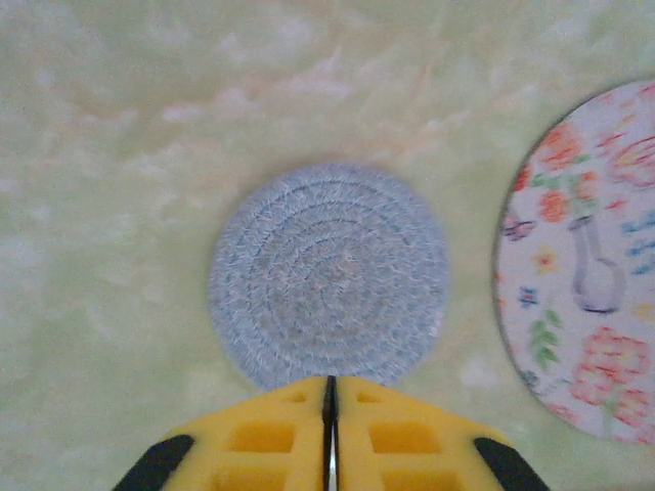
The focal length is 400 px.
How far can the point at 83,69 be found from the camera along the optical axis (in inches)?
6.11

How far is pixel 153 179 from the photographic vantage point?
0.16 meters

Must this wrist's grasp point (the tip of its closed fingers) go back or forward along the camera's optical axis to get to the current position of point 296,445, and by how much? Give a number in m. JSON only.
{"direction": "back", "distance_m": 0.033}

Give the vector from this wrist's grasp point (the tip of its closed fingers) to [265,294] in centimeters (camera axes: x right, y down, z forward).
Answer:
(-2.7, -0.9, 7.4)

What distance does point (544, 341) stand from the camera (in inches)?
7.64

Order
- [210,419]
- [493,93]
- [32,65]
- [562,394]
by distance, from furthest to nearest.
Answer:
[562,394] > [493,93] > [32,65] > [210,419]

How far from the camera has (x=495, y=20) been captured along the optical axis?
0.574 feet

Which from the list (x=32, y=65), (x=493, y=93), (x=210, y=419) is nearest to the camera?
(x=210, y=419)

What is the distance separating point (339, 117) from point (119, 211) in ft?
0.32

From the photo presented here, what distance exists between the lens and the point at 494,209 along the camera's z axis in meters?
0.18

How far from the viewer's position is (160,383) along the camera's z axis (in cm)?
17.3

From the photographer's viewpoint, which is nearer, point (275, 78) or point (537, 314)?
point (275, 78)

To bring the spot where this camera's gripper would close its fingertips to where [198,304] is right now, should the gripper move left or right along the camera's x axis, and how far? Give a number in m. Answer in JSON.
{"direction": "left", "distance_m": 0.056}

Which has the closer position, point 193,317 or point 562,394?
point 193,317

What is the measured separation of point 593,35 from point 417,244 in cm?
12.6

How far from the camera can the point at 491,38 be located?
0.17m

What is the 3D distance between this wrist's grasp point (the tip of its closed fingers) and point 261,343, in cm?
8.3

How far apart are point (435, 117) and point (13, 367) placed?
0.677ft

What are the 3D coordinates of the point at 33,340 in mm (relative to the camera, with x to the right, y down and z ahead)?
(-121, 39, 163)

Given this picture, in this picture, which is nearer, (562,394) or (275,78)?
(275,78)

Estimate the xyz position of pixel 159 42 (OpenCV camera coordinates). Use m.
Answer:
(-0.067, -0.080, 0.158)

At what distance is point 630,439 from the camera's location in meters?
0.21

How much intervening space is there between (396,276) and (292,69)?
0.323 ft

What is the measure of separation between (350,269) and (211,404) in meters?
0.09

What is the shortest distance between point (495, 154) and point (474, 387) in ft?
0.36

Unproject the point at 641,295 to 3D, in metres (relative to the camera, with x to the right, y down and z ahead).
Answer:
(0.156, 0.025, 0.198)

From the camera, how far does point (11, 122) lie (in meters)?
0.15
